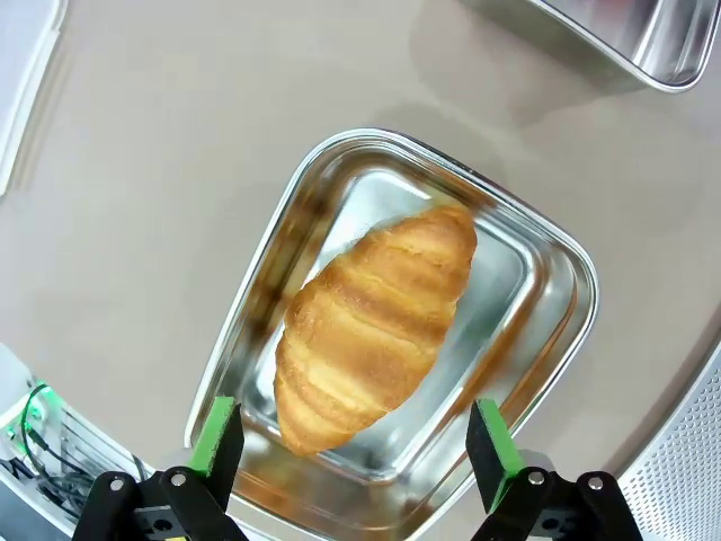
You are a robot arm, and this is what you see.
[request] Estimate depth: the golden croissant seen at (371, 321). Use inches. Digits only.
[reply] 6.5
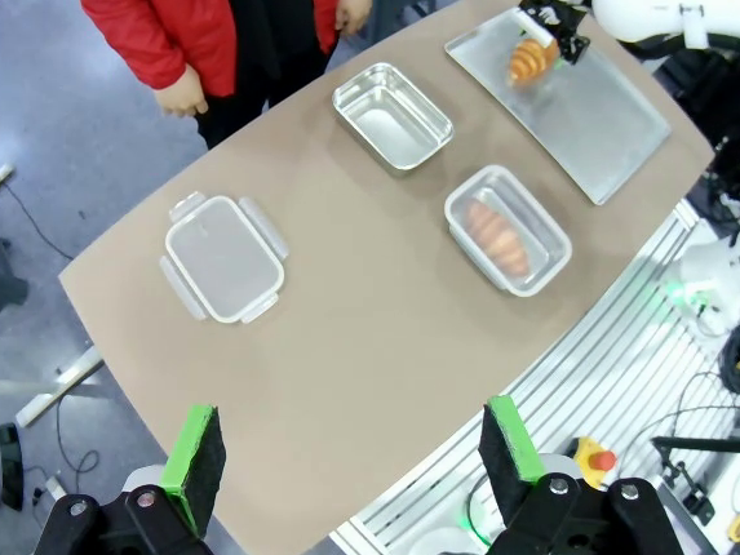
[request] Estimate depth: the empty steel container seen at (390, 114). Use inches. Digits only.
[reply] 30.3
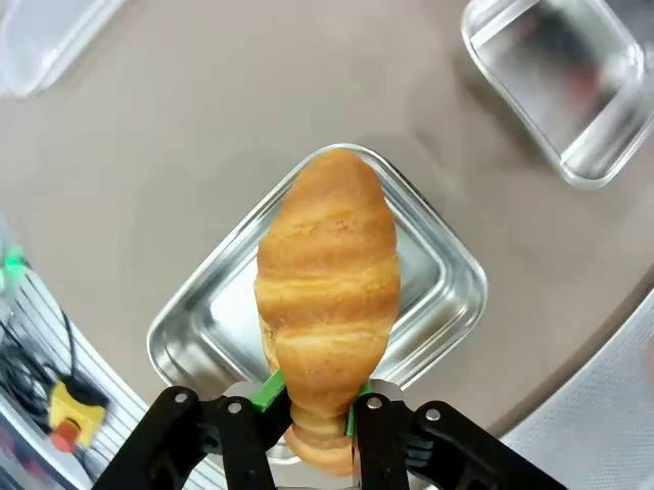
[request] Estimate depth: the open steel container seen at (204, 326). Use inches. Digits only.
[reply] 9.9
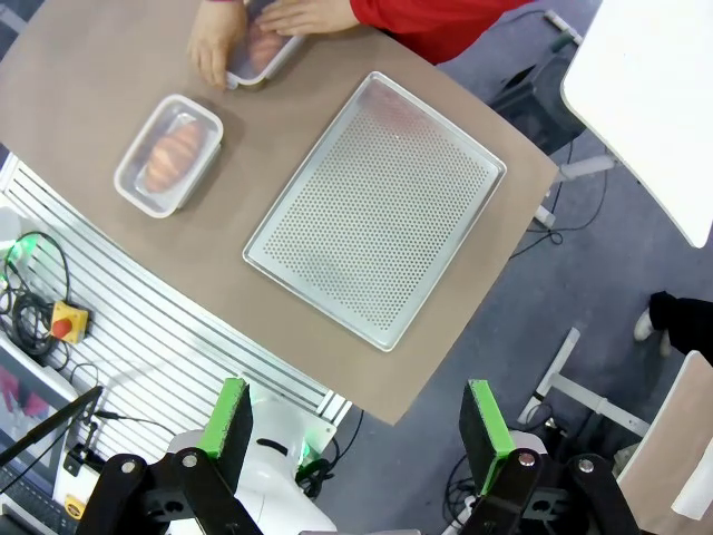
[request] Estimate depth: the perforated metal tray seen at (377, 207). Use inches. Digits only.
[reply] 27.0
